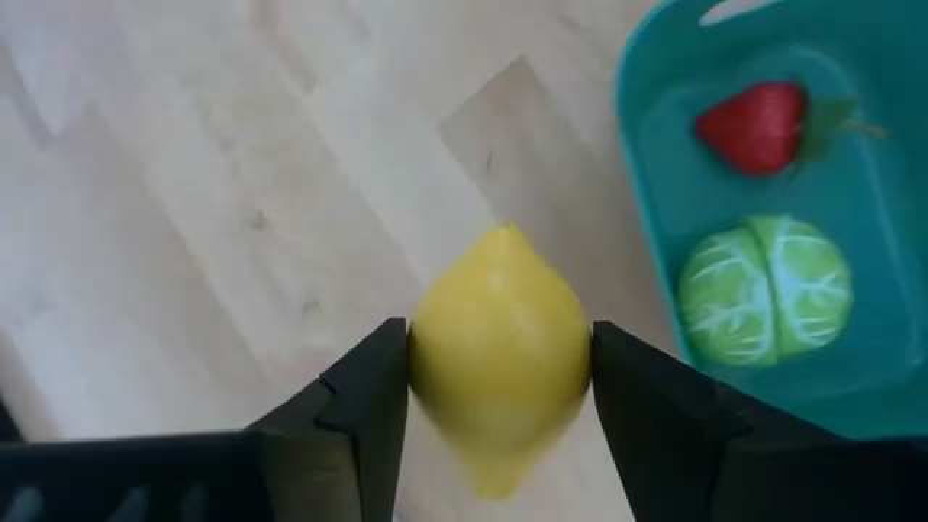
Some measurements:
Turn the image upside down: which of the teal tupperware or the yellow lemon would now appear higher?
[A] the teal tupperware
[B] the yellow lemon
B
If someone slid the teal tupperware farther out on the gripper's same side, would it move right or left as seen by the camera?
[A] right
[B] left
A
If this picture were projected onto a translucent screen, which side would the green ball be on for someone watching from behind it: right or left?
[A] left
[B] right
A
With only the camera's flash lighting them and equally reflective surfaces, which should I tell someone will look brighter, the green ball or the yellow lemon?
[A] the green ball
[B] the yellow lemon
B
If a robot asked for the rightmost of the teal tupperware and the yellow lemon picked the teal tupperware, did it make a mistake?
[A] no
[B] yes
A
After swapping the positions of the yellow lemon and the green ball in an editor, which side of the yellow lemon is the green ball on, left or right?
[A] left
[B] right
A
